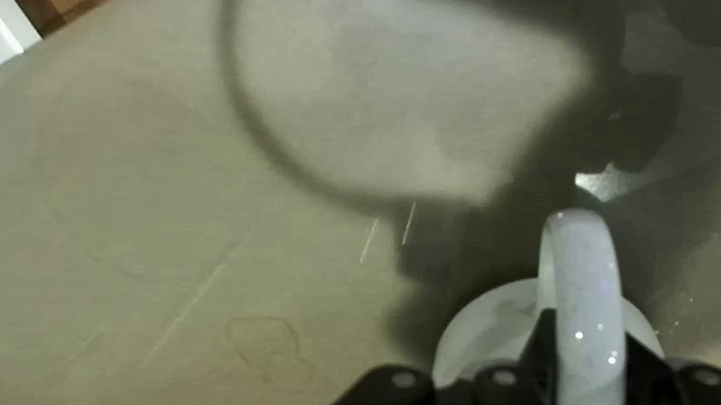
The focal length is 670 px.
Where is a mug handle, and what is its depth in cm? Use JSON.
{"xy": [577, 290], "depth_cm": 14.8}
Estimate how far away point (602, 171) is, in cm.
20.8
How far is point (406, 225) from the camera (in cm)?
22.2
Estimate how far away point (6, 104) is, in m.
0.213
